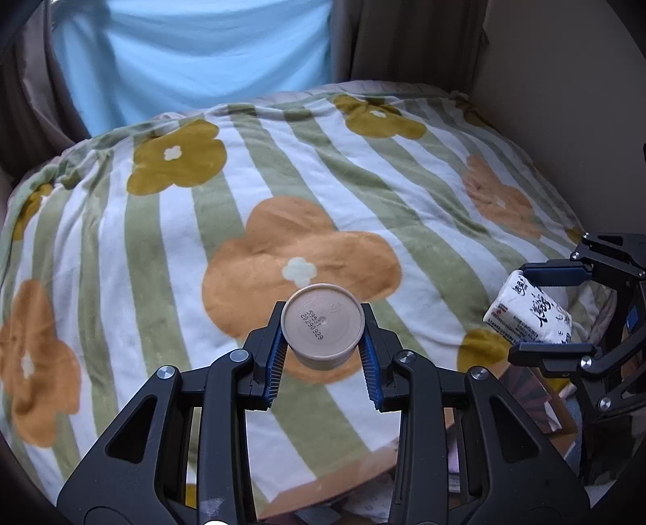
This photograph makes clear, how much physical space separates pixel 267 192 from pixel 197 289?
208 mm

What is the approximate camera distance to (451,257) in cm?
36.7

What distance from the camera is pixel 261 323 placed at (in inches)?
11.99

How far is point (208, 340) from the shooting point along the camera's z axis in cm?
28.3

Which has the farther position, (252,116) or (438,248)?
(252,116)

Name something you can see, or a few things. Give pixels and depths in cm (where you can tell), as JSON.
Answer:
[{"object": "light-blue curtain", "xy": [194, 53]}, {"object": "flower-patterned striped blanket", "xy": [283, 210], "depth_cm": 40.8}]

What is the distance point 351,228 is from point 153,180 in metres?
0.408

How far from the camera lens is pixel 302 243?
376mm

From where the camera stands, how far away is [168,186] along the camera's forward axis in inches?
15.95

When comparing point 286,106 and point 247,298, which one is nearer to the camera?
point 247,298

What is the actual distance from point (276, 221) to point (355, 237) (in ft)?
0.421

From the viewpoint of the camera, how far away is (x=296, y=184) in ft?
1.459

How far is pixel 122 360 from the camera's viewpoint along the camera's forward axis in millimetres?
239

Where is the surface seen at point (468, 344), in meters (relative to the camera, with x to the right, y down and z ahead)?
(0.193, 0.117, 0.278)

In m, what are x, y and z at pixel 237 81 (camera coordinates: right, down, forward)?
(-0.303, -0.620, 0.686)

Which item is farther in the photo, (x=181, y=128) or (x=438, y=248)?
(x=181, y=128)

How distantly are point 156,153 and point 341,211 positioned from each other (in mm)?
451

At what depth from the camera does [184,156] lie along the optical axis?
17.87 inches
